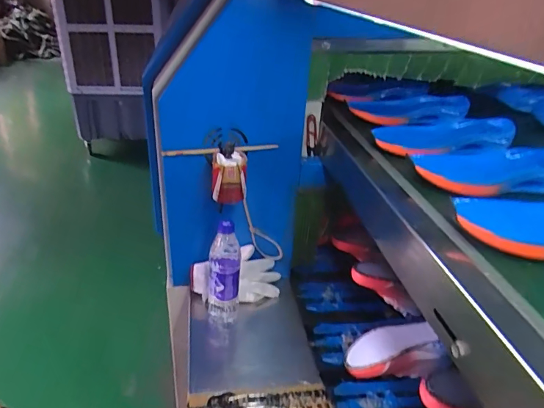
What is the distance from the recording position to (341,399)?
773 mm

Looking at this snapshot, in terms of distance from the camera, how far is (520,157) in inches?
25.91

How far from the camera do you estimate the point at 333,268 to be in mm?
1183

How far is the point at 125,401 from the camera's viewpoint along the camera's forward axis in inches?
65.58

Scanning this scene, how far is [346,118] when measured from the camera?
0.848 metres

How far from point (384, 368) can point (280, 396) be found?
0.670ft

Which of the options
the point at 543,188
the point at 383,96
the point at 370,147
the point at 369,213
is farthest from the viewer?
the point at 383,96

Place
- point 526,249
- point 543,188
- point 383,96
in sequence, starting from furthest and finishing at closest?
point 383,96 → point 543,188 → point 526,249

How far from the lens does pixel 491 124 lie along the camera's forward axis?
74.5 centimetres

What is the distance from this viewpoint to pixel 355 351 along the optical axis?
2.722 feet

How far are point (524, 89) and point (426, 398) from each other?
0.716 meters

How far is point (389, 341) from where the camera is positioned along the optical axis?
0.836 metres

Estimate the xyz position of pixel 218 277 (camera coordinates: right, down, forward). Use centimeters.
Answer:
(-10.5, 14.3, 80.9)

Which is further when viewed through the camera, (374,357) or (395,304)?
(395,304)

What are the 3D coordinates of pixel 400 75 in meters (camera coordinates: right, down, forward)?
(0.255, -0.258, 0.834)

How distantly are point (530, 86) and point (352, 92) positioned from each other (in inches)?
15.60

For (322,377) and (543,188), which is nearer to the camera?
(543,188)

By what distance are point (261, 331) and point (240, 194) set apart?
361mm

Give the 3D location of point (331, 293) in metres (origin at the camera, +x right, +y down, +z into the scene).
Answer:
(0.136, 0.206, 0.989)

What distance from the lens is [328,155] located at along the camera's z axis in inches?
34.22

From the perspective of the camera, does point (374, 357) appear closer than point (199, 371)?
Yes

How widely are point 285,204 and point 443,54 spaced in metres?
0.438

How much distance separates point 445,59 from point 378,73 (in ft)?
0.408
